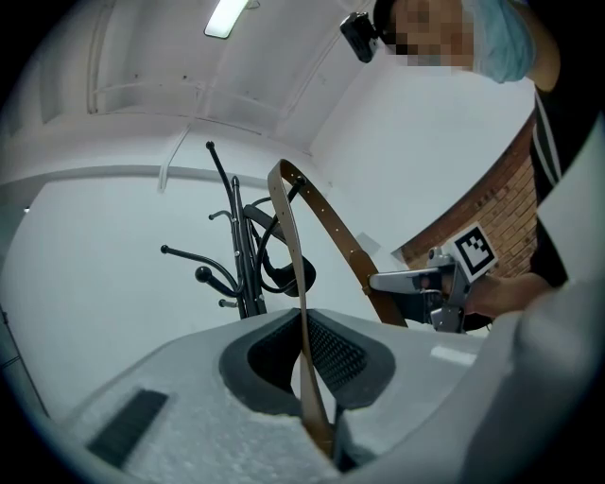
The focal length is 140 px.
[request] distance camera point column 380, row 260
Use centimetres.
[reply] Looks like 104.6 cm.
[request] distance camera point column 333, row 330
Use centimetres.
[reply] Looks like 7.5 cm.
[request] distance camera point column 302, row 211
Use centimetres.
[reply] Looks like 102.3 cm.
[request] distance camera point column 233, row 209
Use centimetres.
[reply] Looks like 34.9 cm.
